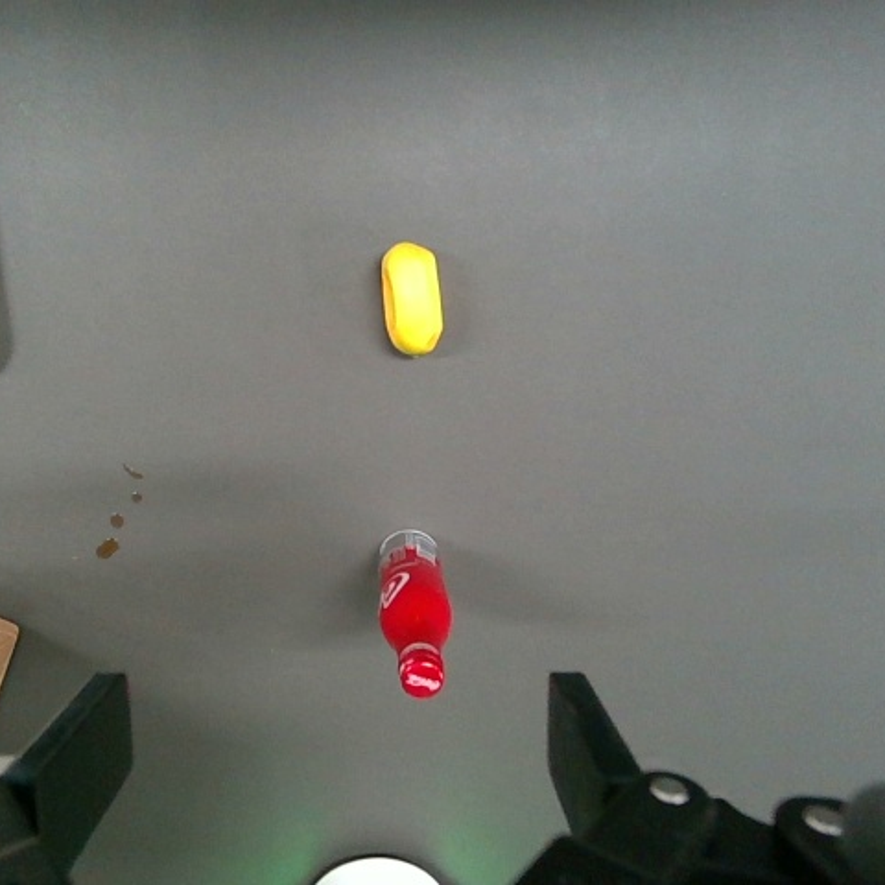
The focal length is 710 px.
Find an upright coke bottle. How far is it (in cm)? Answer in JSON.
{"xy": [413, 620], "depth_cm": 47.7}
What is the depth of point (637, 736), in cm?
66.5
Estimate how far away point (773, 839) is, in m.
0.091
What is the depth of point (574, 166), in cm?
53.9
